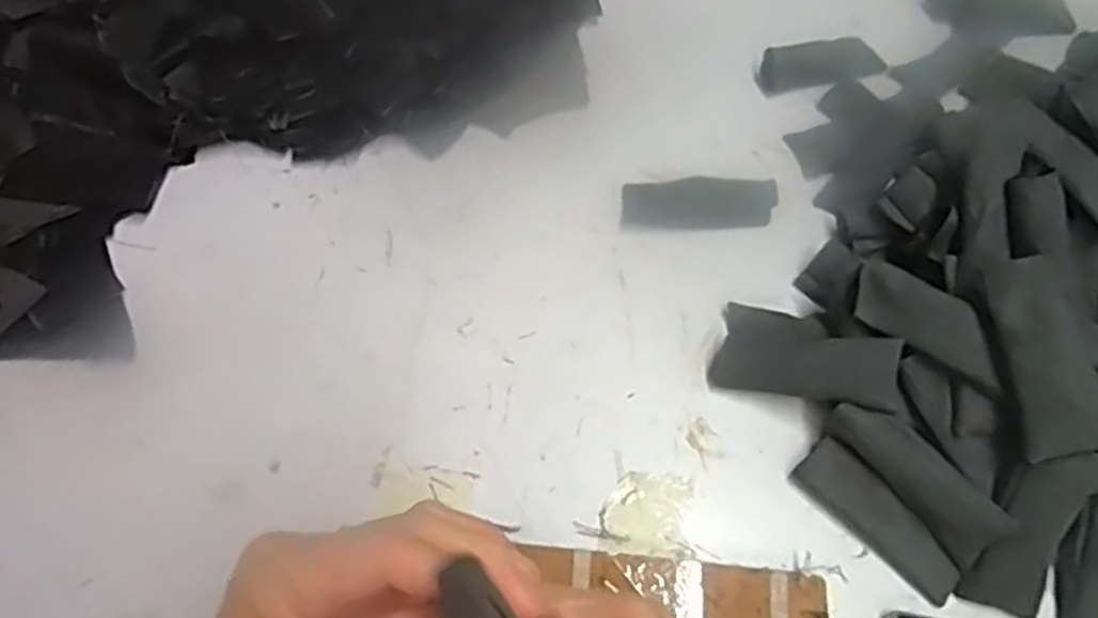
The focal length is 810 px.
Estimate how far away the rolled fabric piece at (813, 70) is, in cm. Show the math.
Edges: (756, 77), (876, 53)
Actual size ≈ 9.9 cm
Apparent size = √((876 - 756)² + (77 - 53)²) = 122 px
Distance from the camera = focal length · actual size / apparent size = 810 · 9.9 / 122 = 65.7 cm
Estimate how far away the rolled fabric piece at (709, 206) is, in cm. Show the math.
Edges: (622, 202), (777, 202)
Actual size ≈ 11.0 cm
Apparent size = 777 - 622 = 155 px
Distance from the camera = focal length · actual size / apparent size = 810 · 11.0 / 155 = 57.5 cm
